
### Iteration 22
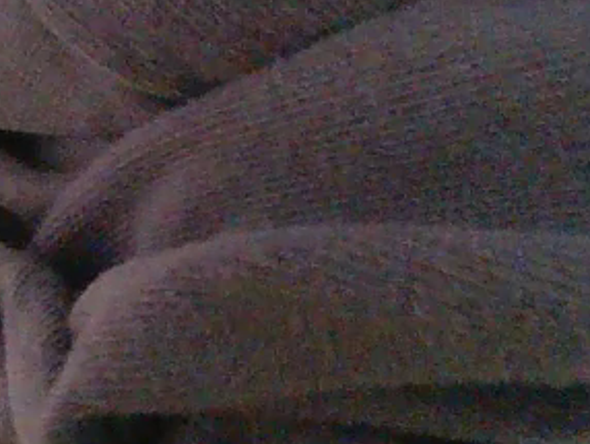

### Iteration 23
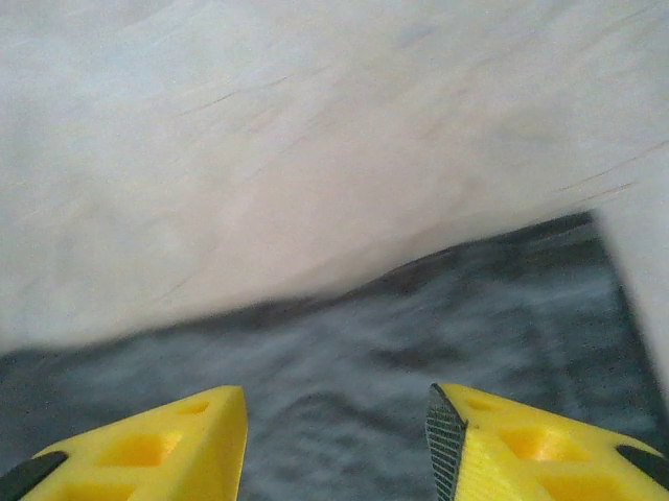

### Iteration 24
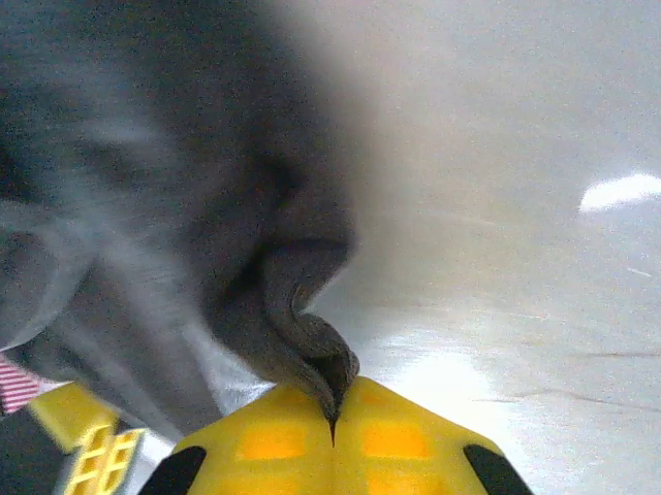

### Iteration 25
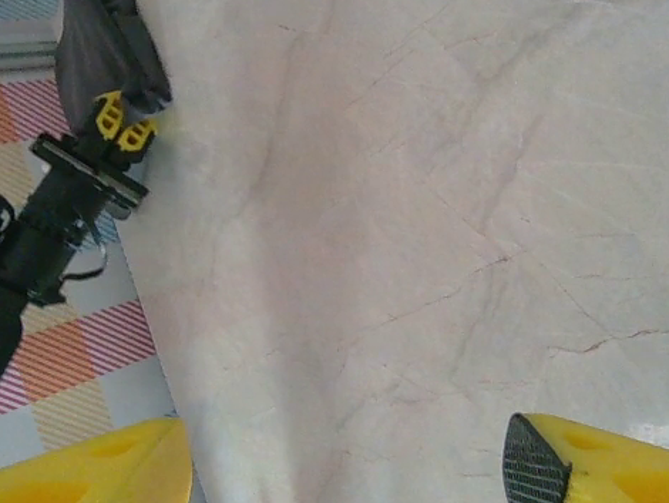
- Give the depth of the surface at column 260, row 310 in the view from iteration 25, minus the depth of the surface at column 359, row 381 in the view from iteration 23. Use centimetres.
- 30.4 centimetres
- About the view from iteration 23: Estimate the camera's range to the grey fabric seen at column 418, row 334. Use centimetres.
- 16.2 centimetres
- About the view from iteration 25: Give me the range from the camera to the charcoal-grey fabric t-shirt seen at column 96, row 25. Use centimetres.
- 51.3 centimetres
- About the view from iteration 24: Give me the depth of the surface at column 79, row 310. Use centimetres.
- 12.4 centimetres
